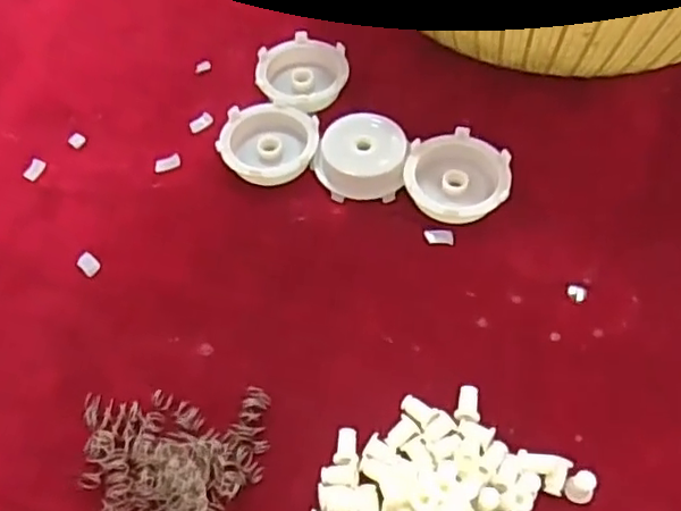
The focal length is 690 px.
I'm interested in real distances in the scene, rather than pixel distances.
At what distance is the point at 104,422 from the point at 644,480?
0.803 feet

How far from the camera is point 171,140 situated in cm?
42.7

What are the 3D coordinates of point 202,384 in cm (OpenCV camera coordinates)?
(-6.7, 6.3, 33.1)

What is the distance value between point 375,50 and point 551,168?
13.5 centimetres

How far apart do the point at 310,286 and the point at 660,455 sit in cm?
18.1

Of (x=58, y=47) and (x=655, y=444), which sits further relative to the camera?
(x=58, y=47)

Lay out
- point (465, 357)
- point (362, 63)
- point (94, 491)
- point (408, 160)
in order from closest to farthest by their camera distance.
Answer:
point (94, 491) → point (465, 357) → point (408, 160) → point (362, 63)

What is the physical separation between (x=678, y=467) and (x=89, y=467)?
0.863 ft

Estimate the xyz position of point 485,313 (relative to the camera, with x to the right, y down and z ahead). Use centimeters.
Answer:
(7.4, 3.0, 35.5)

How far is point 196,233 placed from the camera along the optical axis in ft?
1.261

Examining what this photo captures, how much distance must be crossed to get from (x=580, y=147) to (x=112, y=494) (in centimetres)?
31.1

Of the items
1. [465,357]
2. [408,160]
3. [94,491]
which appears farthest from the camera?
[408,160]

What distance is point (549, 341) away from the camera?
347mm

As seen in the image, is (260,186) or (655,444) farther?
(260,186)

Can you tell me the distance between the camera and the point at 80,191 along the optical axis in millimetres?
405

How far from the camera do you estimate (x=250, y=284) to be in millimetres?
363

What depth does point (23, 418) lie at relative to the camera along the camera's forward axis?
322 mm

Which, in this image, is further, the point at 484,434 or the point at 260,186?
the point at 260,186

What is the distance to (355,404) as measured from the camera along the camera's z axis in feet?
1.066

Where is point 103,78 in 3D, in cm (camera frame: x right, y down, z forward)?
(-15.7, -11.7, 45.0)

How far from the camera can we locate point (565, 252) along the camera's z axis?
0.374 m

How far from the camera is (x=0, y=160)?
0.411 m

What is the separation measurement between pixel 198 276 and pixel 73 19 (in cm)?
23.6
